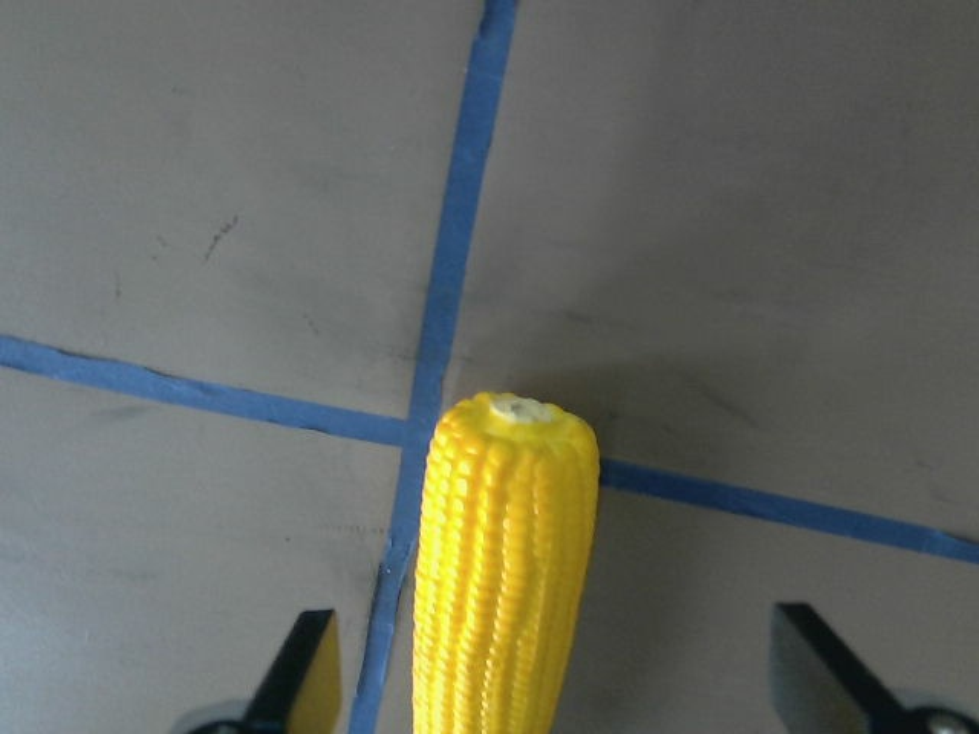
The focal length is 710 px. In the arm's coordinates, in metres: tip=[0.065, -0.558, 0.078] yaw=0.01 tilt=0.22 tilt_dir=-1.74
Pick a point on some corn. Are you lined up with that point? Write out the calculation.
Corn: pixel (511, 477)
Spot straight below the gripper: (544, 538)
Gap right in the image ≈ -0.010 m
Gap up in the image ≈ 0.017 m
Image right, in the arm's axes = (cos(yaw), sin(yaw)) = (cos(0.01), sin(0.01)) = (1.000, 0.010)
Image up, in the arm's axes = (-sin(yaw), cos(yaw)) = (-0.010, 1.000)
Move = gap right × image right + gap up × image up = -0.010 × (1.000, 0.010) + 0.017 × (-0.010, 1.000) = (-0.010, 0.017) m
New position = tip + move = (0.065, -0.558) + (-0.010, 0.017) = (0.055, -0.541) m
Length of the move = √((-0.010)² + 0.017²) = 0.01972 m
Lined up (within 0.02 m)? 0.01972 < 0.02, so yes
